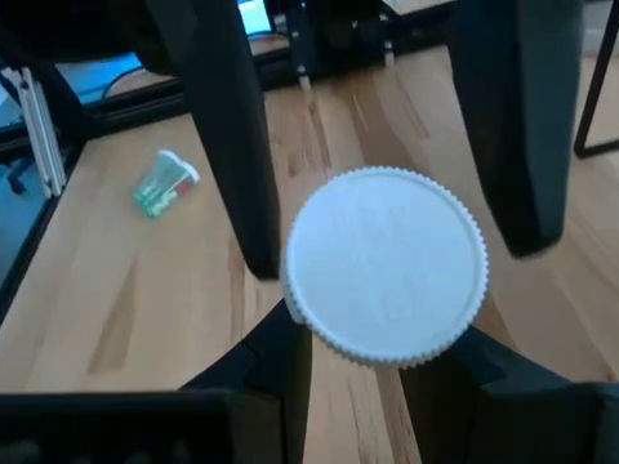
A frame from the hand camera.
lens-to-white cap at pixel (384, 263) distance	0.07 m
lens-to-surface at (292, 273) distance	0.07 m
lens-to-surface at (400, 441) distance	0.23 m
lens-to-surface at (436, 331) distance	0.06 m
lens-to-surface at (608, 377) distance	0.23 m
